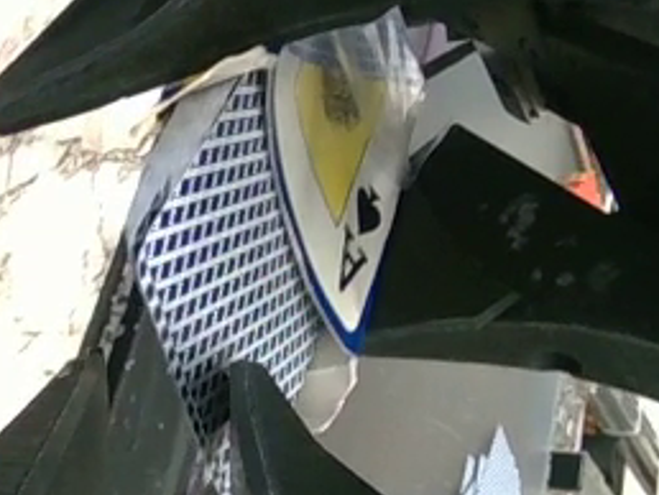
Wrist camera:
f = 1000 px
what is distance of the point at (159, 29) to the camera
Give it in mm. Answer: 146 mm
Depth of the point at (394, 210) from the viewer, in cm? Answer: 21 cm
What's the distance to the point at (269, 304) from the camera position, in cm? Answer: 16 cm
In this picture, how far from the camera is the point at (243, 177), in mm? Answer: 148 mm
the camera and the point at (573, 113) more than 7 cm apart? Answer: yes
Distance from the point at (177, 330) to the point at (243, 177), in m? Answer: 0.03 m
